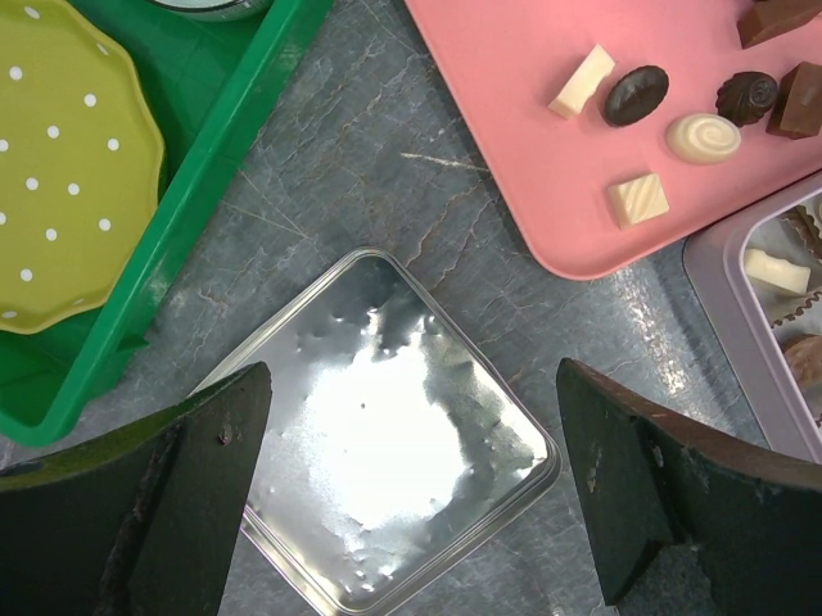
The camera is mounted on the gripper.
the tin lid vs the yellow dotted plate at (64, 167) closer to fingers: The tin lid.
